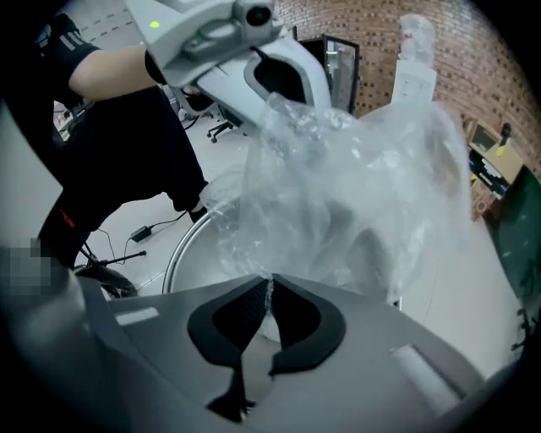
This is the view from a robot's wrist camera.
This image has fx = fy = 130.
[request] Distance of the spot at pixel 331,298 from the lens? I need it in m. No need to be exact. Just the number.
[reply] 0.06
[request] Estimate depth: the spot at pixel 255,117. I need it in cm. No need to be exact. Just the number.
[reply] 7
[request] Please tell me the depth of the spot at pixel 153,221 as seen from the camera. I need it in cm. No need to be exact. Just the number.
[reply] 57
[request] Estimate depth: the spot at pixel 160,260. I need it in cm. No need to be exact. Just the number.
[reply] 43
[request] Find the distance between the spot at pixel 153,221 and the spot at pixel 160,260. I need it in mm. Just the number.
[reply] 278
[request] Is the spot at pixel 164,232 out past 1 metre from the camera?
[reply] no
